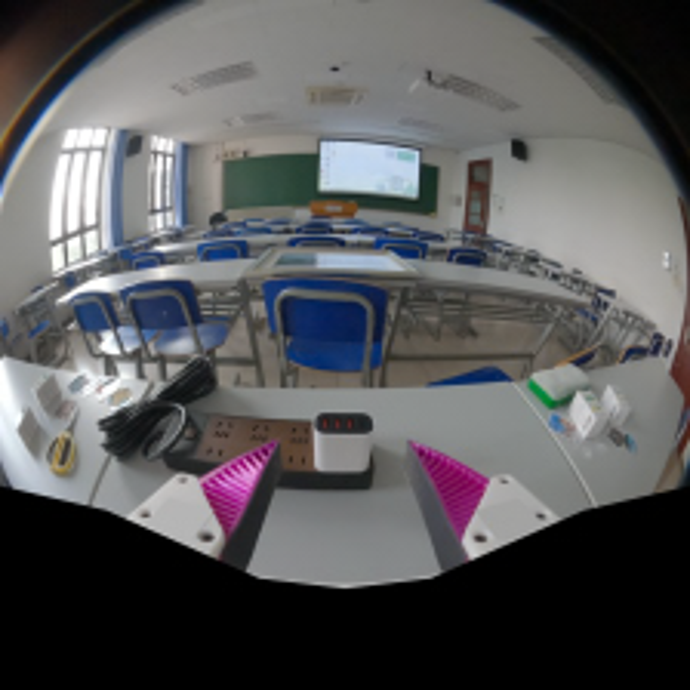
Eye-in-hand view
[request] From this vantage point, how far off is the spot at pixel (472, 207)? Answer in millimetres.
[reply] Estimated at 5393 millimetres.
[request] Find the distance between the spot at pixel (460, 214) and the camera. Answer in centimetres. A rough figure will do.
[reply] 602 centimetres from the camera.
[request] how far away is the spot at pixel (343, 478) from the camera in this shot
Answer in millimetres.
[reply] About 228 millimetres.
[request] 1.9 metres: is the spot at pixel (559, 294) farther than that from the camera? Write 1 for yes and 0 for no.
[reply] 0
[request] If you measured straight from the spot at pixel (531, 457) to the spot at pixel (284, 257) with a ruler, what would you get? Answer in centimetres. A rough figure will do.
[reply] About 109 centimetres.
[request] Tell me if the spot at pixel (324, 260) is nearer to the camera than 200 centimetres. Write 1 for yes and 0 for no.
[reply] 1
